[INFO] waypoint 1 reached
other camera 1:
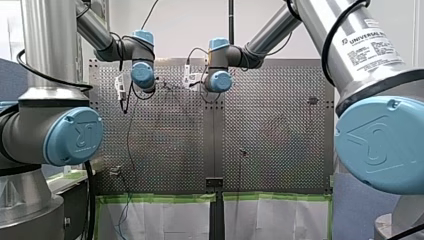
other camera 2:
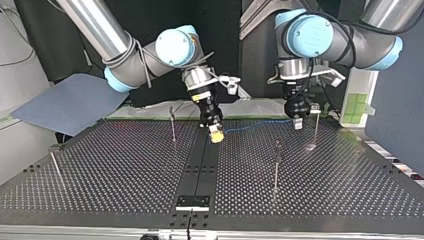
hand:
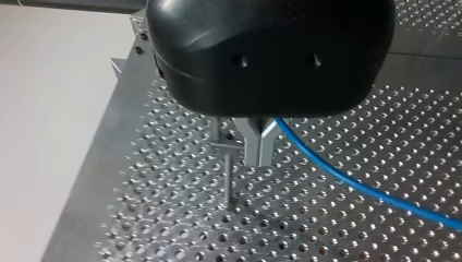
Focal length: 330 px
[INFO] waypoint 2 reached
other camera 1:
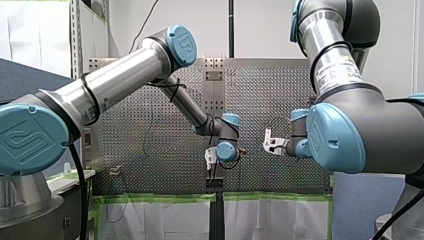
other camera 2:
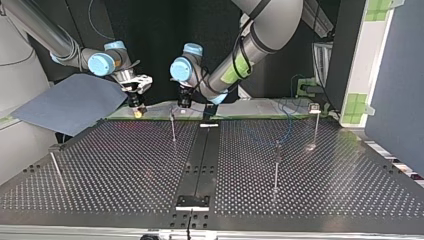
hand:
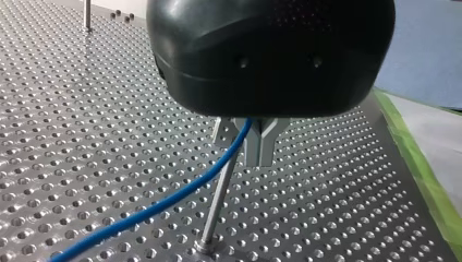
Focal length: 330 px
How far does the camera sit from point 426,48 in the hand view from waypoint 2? 87.5 centimeters.
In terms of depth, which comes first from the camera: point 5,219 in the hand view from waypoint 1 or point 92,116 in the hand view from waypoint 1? Point 5,219 in the hand view from waypoint 1 is closest.
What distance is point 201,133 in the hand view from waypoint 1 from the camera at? It's about 40.3 centimeters away.
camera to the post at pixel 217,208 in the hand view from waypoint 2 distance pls About 24.6 centimeters.
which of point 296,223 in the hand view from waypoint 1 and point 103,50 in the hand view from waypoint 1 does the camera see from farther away It would be point 103,50 in the hand view from waypoint 1.
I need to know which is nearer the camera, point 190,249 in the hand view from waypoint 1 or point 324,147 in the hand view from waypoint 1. Point 190,249 in the hand view from waypoint 1 is nearer the lens.
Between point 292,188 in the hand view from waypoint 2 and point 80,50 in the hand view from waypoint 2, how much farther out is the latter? It's 14.9 centimeters deeper.
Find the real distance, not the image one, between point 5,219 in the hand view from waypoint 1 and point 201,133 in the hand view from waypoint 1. It comes to 22.5 centimeters.
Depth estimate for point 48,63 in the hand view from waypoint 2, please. Its depth is about 46.2 centimeters.
